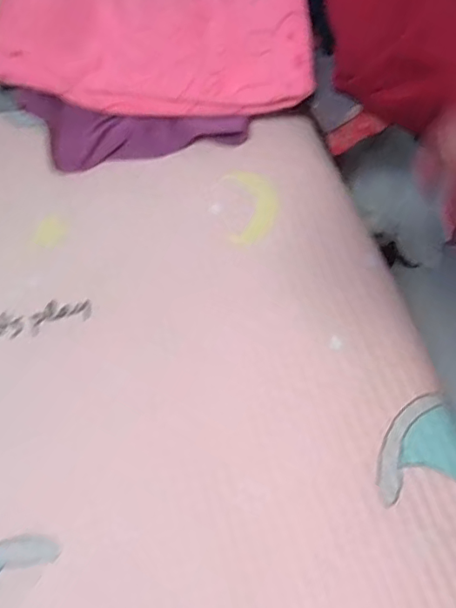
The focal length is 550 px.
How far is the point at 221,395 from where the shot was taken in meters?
0.465

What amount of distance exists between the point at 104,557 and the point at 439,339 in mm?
709

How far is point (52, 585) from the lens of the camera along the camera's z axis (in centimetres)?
41.6

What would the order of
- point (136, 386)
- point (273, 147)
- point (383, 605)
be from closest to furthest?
1. point (383, 605)
2. point (136, 386)
3. point (273, 147)

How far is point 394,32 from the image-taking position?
17.02 inches

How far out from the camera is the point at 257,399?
1.512ft

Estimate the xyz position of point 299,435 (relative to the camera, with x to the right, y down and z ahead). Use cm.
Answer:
(5.8, 10.5, 44.5)

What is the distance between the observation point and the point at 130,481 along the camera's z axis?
444 millimetres

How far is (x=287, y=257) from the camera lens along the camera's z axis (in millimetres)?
502

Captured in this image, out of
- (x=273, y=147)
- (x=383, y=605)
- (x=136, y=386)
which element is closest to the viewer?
(x=383, y=605)

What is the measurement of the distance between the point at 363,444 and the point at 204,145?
0.313 meters

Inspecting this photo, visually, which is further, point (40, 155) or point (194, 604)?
point (40, 155)

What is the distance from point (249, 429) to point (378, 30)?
0.346m

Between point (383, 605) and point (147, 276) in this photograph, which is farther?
point (147, 276)

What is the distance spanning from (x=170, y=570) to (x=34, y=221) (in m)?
0.340

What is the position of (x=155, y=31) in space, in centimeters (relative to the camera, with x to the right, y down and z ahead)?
(-7.2, -26.9, 53.2)

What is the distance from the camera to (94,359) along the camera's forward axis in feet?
1.596

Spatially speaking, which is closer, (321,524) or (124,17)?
(321,524)

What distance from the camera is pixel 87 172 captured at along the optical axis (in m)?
0.553

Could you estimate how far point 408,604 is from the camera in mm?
386

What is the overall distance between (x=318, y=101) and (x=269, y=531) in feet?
1.258

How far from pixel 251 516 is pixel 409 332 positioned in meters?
0.200

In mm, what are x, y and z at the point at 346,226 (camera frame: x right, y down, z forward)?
(112, -73, 509)
